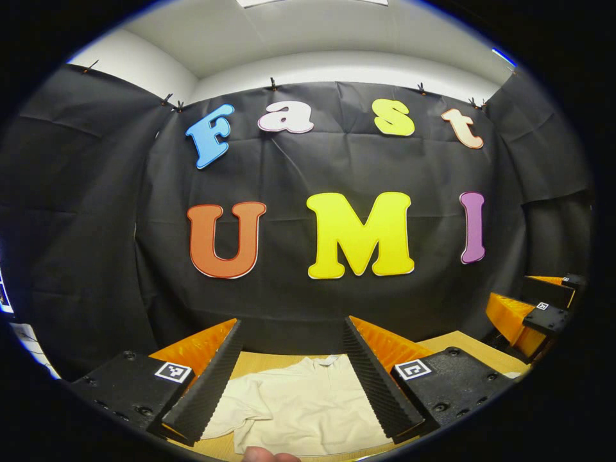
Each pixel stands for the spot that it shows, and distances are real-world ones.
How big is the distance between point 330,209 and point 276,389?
23.46 inches

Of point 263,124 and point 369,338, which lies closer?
point 369,338

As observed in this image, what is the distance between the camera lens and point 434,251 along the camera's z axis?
1.947 feet

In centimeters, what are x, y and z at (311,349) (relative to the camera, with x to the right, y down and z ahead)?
(1.9, 45.6, 59.1)

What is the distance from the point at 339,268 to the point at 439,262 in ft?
1.15

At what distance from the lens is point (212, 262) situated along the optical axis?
25.50 inches

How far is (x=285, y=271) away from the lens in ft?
2.02

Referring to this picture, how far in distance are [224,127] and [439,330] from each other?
4.110 ft

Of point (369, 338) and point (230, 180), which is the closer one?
point (369, 338)

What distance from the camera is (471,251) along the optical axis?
0.54 meters

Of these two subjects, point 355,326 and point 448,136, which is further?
point 448,136

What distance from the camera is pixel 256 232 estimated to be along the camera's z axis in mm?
651

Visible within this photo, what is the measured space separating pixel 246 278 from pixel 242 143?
0.58 meters

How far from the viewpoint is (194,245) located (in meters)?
0.66

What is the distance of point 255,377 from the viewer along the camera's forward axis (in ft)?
1.36

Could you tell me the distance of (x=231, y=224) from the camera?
0.67 m

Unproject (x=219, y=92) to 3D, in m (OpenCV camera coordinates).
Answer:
(-0.441, -0.825, 0.761)
